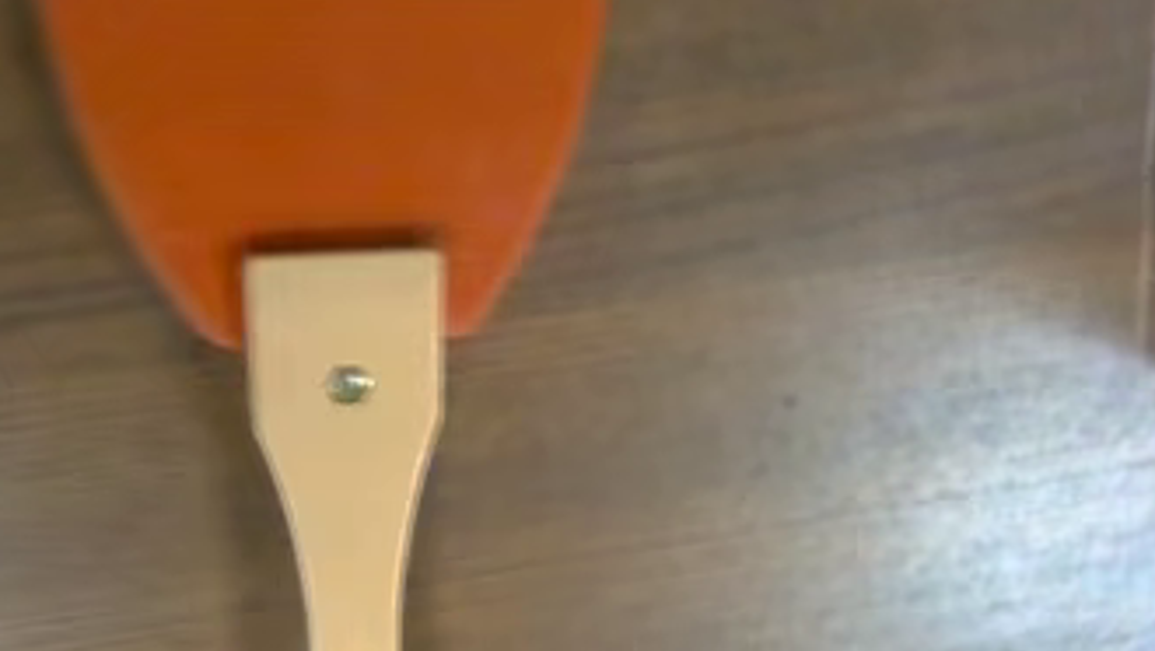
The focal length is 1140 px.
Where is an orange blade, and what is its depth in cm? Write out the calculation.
Location: (327, 82)
Edge pixels: (82, 140), (575, 140)
Apparent size = 575 - 82 = 493 px
Real size ≈ 8.5 cm
Distance = focal length · real size / apparent size = 1140 · 8.5 / 493 = 19.7 cm
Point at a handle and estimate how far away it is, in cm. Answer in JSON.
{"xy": [344, 309], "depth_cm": 19.8}
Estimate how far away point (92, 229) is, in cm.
20.5
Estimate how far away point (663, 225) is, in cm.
21.9
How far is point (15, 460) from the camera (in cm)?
21.6
